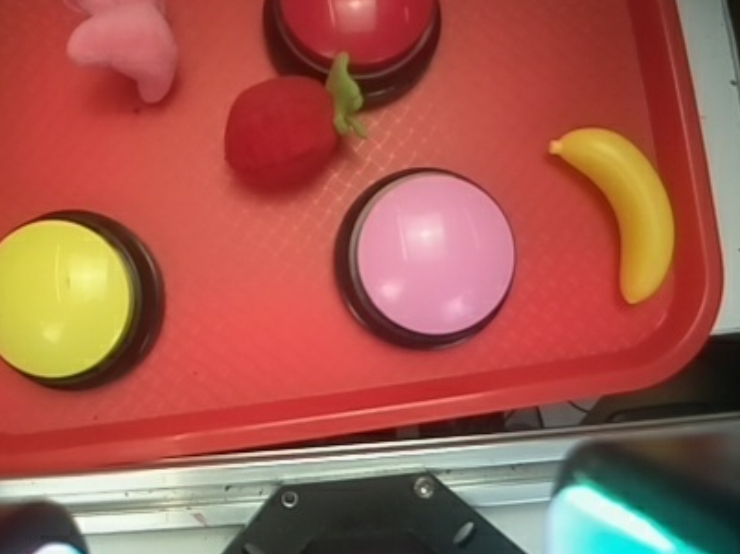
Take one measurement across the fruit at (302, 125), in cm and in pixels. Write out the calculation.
Physical size ≈ 6.6 cm
Opposite edges: (225, 151), (360, 106)
Size in pixels = sqrt((360 - 225)^2 + (151 - 106)^2) = 142 px
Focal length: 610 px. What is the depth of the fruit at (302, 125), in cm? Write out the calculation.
Depth = focal length * physical size / size in pixels = 610 * 6.6 / 142 = 28.4 cm
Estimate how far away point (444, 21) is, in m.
0.313
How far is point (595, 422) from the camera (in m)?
0.306
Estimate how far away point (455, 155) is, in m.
0.311
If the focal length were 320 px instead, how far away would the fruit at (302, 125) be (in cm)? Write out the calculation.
Depth = focal length * physical size / size in pixels = 320 * 6.6 / 142 = 14.9 cm
